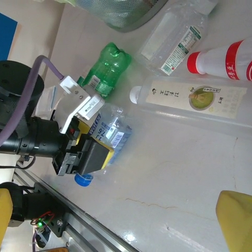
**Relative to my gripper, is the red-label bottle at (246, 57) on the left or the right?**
right

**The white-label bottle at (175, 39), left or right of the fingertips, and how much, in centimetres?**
8.9 cm to the right

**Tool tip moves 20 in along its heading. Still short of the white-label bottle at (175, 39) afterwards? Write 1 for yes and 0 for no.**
0

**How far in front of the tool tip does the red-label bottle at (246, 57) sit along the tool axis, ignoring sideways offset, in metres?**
0.159 m

